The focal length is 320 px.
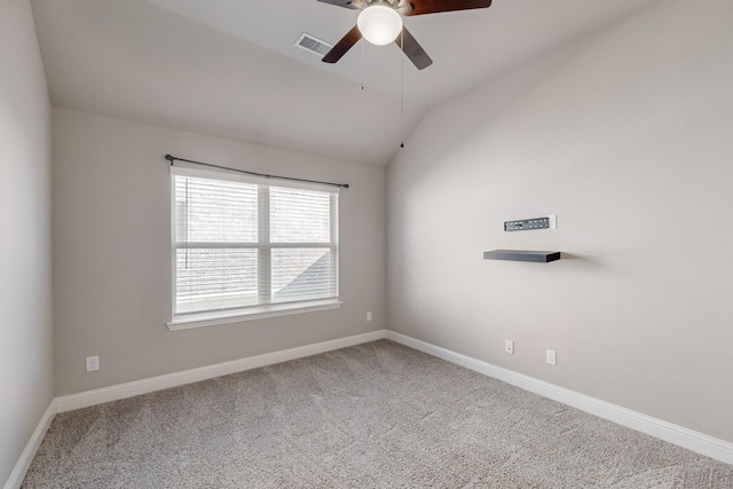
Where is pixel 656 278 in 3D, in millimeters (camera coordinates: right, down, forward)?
(1901, 225, 2123)

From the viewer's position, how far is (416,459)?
193 cm

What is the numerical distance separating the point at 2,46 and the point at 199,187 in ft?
5.31

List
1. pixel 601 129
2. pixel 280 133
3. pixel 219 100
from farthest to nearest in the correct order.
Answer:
pixel 280 133 > pixel 219 100 > pixel 601 129

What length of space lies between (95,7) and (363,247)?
3141mm

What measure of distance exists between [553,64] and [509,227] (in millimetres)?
1351

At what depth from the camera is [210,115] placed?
9.69 ft

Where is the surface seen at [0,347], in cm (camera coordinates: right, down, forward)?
(-175, 49, 155)

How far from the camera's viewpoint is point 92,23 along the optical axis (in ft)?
6.93

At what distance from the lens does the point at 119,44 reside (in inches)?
89.1

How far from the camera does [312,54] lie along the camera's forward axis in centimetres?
263

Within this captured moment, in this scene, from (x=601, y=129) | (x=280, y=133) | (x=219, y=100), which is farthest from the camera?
(x=280, y=133)

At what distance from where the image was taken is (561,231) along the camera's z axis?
2586 mm

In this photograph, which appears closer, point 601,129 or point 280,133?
point 601,129

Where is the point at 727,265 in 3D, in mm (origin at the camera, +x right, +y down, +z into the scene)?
(2074, 118, 1861)

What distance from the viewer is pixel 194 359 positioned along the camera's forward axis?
3.06 metres

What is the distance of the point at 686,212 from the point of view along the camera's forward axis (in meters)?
2.00

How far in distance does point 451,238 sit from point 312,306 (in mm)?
1752

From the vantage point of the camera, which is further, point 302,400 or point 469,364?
point 469,364

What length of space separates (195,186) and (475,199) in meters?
2.73

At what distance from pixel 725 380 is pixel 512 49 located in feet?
8.67

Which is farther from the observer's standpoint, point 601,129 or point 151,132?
point 151,132

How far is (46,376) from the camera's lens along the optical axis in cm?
230
